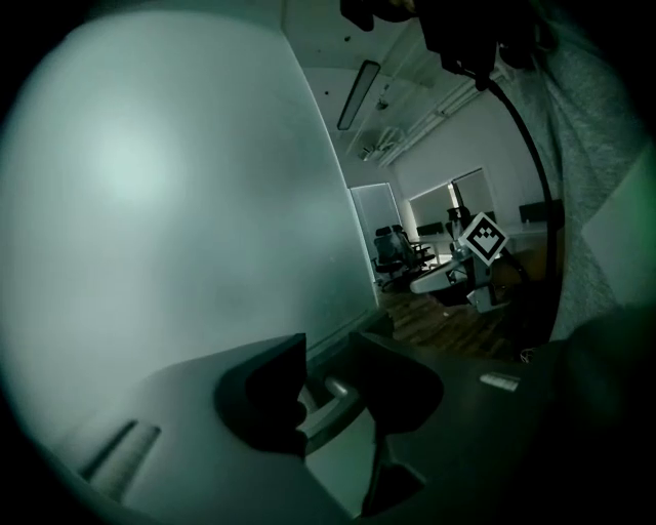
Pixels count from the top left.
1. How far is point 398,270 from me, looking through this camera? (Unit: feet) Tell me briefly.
Measured from the camera, point 398,270 is 9.0 ft away.
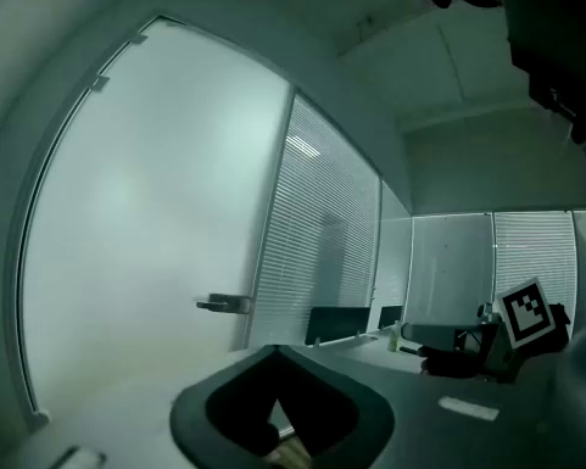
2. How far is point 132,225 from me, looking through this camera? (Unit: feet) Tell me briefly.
Measured from the camera, point 132,225 is 1.7 ft away.
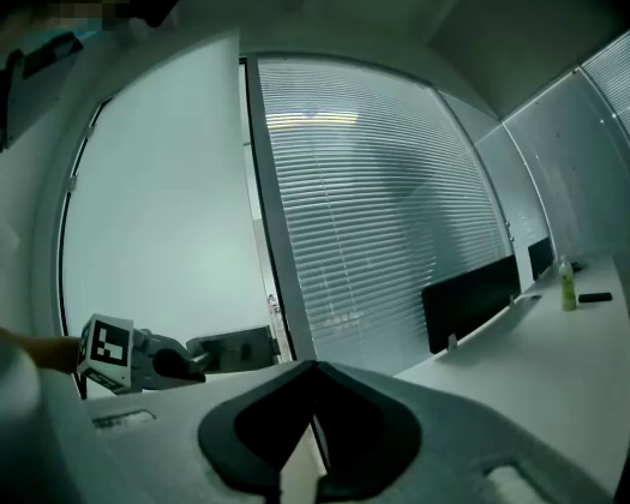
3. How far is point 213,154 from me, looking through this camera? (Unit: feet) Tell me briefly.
Measured from the camera, point 213,154 is 1.7 ft away.
